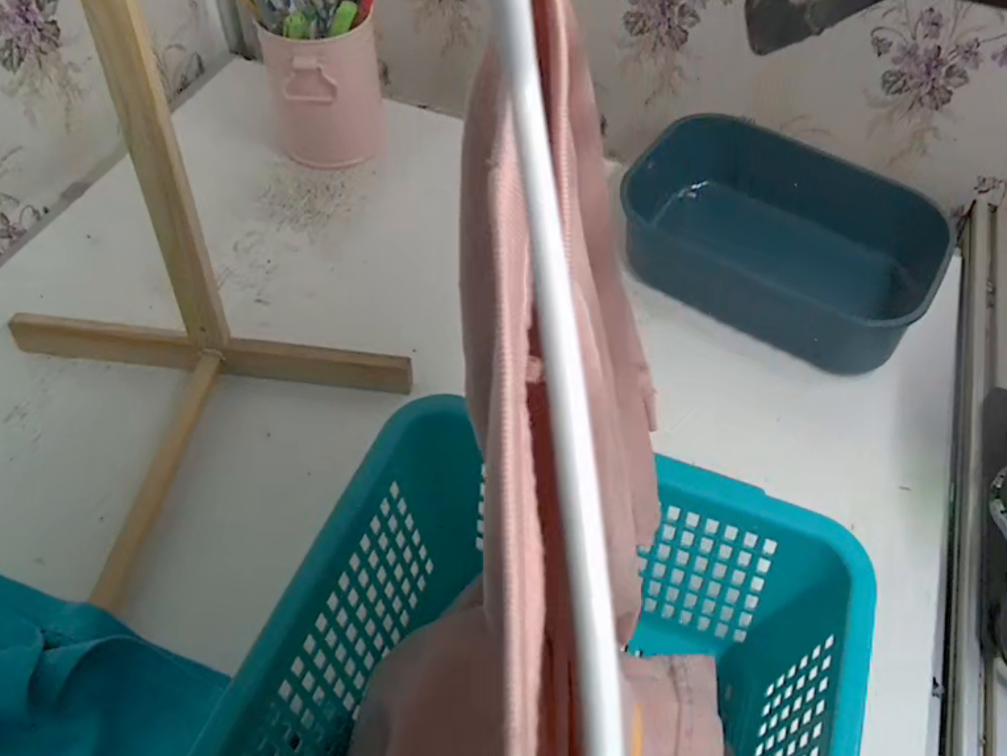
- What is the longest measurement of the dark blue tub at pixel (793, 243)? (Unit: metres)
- My estimate is 0.257 m.
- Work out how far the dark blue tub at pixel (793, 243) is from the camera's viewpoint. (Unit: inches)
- I'd estimate 29.6 in.
